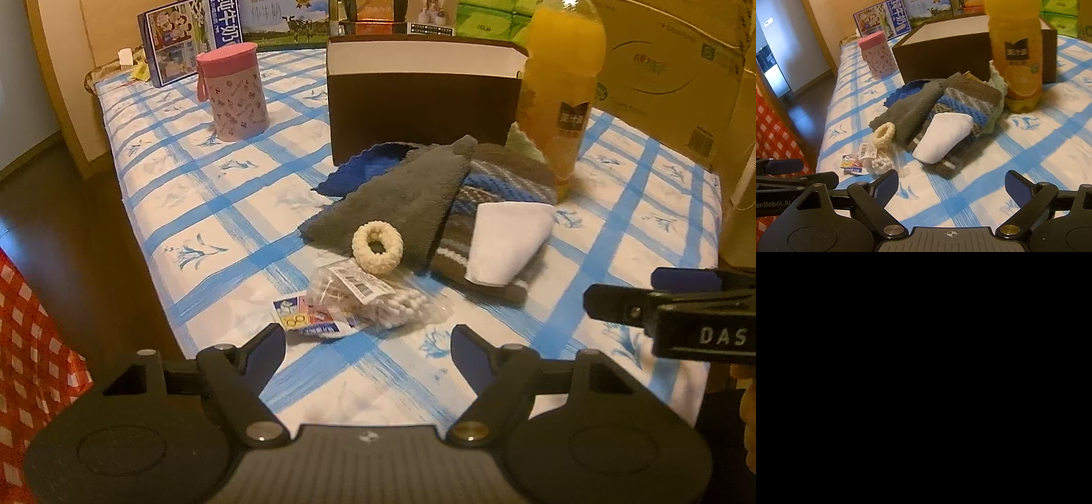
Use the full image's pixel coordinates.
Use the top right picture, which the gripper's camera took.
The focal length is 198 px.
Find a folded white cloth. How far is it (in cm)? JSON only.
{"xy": [944, 136], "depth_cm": 25.6}
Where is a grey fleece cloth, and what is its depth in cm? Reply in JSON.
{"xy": [909, 108], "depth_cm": 33.0}
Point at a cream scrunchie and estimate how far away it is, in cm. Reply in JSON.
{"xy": [884, 134], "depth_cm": 30.0}
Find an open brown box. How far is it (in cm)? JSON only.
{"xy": [947, 53], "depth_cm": 37.9}
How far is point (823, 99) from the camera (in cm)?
199.7
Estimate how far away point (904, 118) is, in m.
0.320
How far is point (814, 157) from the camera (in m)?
1.268
